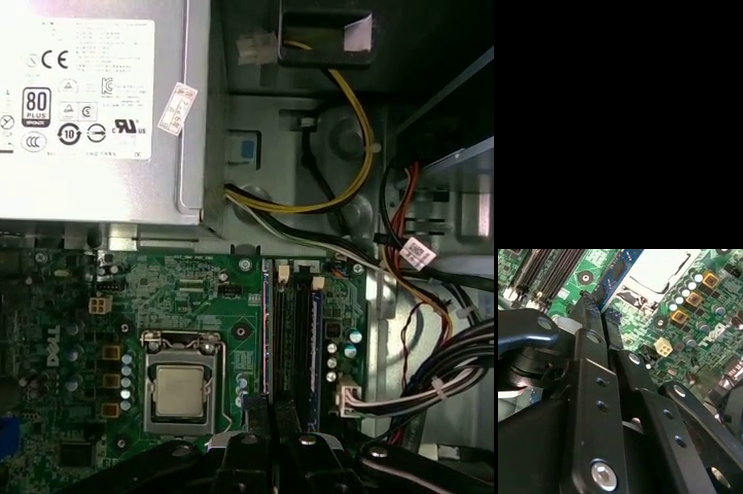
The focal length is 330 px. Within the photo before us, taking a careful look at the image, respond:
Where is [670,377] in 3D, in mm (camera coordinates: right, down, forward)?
(46, 6, 317)

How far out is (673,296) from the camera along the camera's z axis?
0.27 meters

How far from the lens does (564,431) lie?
0.259ft

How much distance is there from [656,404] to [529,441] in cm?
4.2

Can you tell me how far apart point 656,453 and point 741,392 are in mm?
191

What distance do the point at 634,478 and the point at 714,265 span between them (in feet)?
0.71

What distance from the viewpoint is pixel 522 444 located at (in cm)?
6.9

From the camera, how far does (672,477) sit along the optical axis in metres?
0.08

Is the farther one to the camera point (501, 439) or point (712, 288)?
point (712, 288)

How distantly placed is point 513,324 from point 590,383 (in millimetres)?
33

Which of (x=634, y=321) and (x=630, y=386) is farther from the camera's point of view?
(x=634, y=321)

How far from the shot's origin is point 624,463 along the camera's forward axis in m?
0.07

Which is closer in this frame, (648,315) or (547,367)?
(547,367)

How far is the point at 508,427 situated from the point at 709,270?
0.23 m

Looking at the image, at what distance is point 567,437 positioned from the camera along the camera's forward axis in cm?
7.3

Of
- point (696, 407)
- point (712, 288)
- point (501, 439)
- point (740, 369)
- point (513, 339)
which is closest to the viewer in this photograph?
point (501, 439)

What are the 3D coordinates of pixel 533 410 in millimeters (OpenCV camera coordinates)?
(-22, 10, 80)

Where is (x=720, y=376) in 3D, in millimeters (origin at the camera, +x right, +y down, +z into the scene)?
(91, 4, 320)

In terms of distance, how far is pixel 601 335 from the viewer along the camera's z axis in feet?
0.44

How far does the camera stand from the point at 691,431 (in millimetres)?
114

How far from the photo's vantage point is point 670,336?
0.950 feet

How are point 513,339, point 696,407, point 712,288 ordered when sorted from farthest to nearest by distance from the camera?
point 712,288
point 696,407
point 513,339

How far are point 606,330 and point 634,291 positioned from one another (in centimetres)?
12.1
